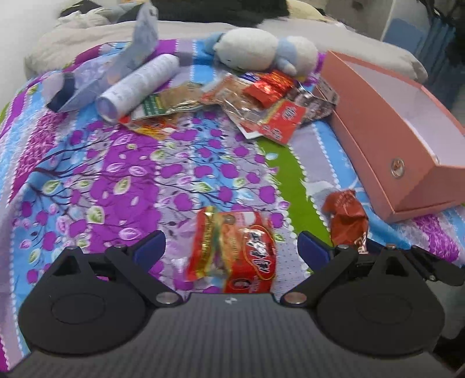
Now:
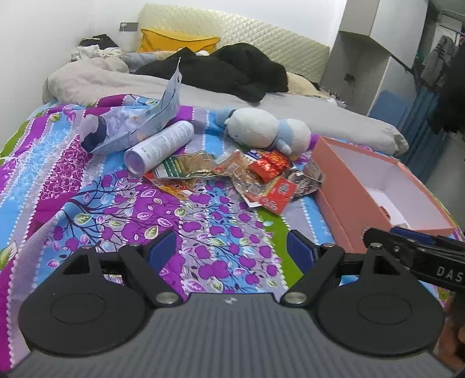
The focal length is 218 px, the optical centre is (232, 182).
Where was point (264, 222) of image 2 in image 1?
[266, 155]
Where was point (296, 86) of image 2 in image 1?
[298, 11]
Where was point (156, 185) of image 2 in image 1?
[131, 129]
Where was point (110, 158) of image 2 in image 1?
[83, 112]
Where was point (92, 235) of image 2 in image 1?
[61, 203]
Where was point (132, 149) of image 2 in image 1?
[102, 95]
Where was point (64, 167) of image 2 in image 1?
[38, 136]
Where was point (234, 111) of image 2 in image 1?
[224, 34]
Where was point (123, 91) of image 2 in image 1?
[99, 42]
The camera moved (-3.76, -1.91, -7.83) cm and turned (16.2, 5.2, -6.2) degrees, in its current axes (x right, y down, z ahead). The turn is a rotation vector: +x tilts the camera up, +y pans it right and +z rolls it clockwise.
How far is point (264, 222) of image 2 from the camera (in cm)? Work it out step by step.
In image 1: (266, 155)
Lens distortion: small
With the camera's turn undone = (266, 155) rotated by (-16.2, -5.2, 6.2) degrees = (245, 220)
Parallax in x = 245 - 264 = -19 px
Pixels from centre = 245 - 232 = 13 px
Depth = (focal length × move right - pixels from centre × move ahead) / parallax = (218 × (-3.76) - 13 × (-7.83)) / (-19) = (-819.68 - (-101.79)) / (-19) = -717.89 / (-19) = 37.8 cm
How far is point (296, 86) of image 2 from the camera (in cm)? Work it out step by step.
In image 1: (298, 11)
Lens distortion: too large to triangulate
Depth by eye ≈ 121.6 cm
